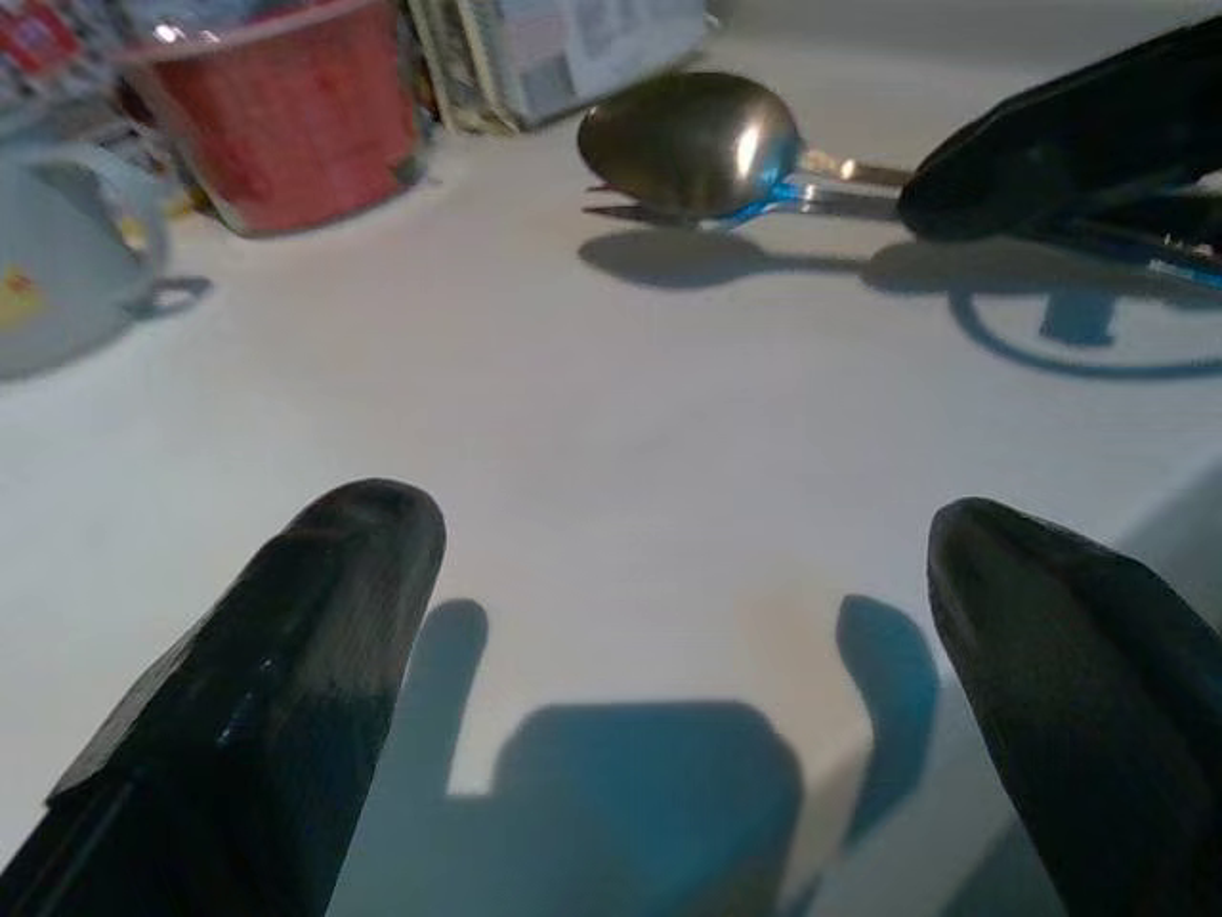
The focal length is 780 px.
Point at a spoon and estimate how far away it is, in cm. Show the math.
Location: (697, 144)
Edges: (730, 75), (750, 203)
Apparent size = sqrt((750 - 730)^2 + (203 - 75)^2) = 130 px
Real size ≈ 3.5 cm
Distance from the camera = focal length * real size / apparent size = 780 * 3.5 / 130 = 21.0 cm
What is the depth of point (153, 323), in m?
0.310
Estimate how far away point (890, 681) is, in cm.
12.9
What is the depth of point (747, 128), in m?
0.209
